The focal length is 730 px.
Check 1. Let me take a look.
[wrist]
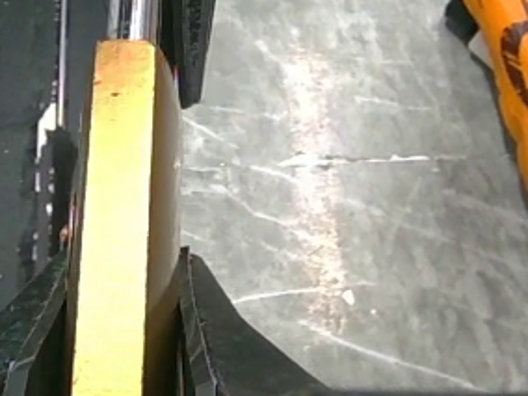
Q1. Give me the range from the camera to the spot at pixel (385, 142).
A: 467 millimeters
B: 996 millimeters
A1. A

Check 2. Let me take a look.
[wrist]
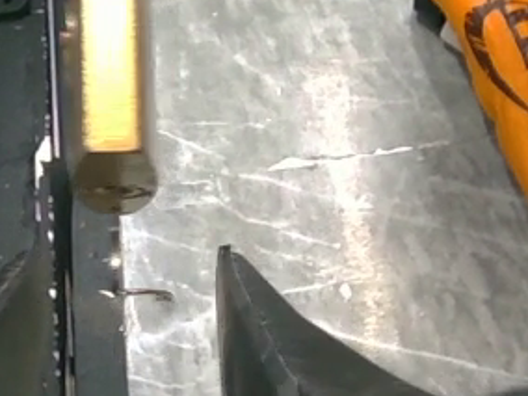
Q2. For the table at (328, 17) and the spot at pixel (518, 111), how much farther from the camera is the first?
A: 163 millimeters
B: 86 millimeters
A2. B

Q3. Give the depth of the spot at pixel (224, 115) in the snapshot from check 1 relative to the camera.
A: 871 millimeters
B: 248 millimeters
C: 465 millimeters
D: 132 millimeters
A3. C

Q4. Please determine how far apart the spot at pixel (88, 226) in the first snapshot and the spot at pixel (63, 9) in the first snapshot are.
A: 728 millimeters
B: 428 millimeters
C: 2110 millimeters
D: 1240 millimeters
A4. B

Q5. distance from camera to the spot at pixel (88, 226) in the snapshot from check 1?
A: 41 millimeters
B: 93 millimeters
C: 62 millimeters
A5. B

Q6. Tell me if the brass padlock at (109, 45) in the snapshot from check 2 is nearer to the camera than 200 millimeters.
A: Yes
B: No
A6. A

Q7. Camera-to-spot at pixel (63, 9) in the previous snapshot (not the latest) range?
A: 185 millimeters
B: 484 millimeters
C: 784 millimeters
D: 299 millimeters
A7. B

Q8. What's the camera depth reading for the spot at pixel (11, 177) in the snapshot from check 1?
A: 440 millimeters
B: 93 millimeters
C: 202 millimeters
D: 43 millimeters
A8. A

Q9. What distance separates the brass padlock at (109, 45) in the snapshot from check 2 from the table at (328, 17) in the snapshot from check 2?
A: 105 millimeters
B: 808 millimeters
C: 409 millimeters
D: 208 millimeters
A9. C

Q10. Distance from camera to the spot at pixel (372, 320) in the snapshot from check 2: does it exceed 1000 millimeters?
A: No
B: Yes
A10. A

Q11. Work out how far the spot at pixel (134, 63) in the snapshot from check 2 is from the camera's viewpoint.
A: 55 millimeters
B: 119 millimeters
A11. B

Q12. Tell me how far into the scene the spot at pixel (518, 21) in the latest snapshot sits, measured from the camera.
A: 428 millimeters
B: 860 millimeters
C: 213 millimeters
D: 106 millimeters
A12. A

